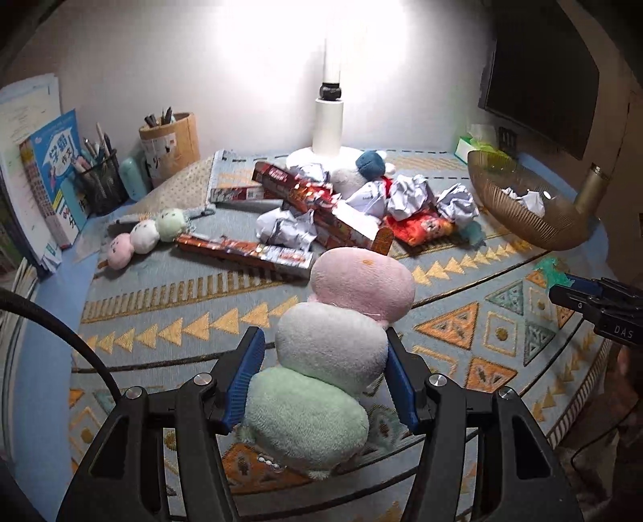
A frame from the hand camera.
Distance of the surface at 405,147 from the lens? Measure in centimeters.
It's 50.3 centimeters away.
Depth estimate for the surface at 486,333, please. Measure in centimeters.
It's about 19.4 centimeters away.
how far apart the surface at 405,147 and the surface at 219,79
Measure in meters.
Roughly 0.422 meters in a straight line.
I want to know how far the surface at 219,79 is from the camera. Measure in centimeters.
Around 29.8 centimeters.
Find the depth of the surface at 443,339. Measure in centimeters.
Close to 19.1 centimeters.
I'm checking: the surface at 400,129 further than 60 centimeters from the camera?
no
